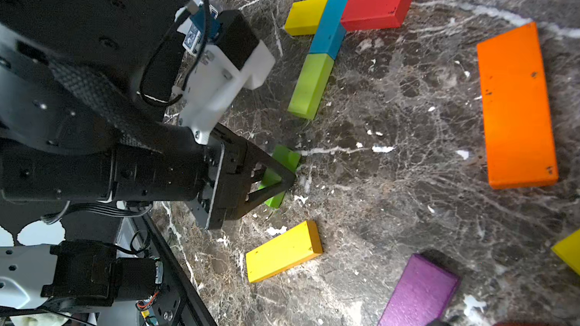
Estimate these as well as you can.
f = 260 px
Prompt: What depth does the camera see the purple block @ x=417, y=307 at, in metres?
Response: 0.16 metres

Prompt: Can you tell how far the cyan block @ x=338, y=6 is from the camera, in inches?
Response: 10 inches

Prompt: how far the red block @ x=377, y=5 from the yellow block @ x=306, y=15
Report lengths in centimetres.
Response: 9 centimetres

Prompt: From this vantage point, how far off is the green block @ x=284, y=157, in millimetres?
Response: 268 millimetres

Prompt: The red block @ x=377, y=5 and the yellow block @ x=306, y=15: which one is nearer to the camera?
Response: the red block

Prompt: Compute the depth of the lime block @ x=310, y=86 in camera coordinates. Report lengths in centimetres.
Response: 26 centimetres

